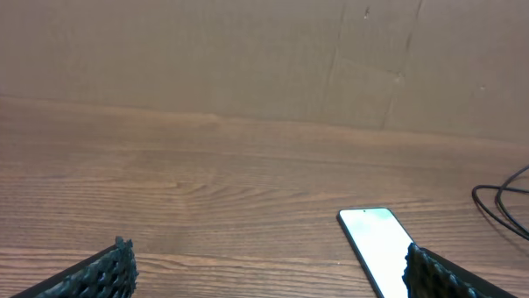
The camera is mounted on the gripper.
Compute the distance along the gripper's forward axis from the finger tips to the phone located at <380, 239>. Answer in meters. 0.185 meters more.
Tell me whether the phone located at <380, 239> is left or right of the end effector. From what I can see, right.
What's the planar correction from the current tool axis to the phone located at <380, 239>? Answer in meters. The gripper should go 0.126 meters to the right and 0.158 meters down.
